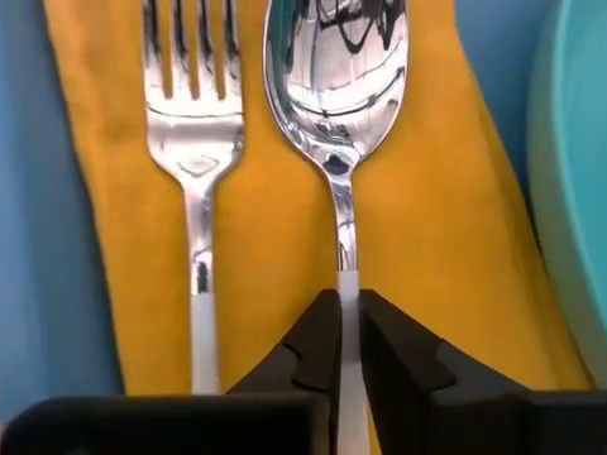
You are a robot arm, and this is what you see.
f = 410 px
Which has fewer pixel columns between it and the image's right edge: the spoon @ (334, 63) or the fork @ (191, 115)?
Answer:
the spoon
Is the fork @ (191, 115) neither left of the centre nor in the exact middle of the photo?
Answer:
no
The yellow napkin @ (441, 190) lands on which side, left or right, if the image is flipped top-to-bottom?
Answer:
right
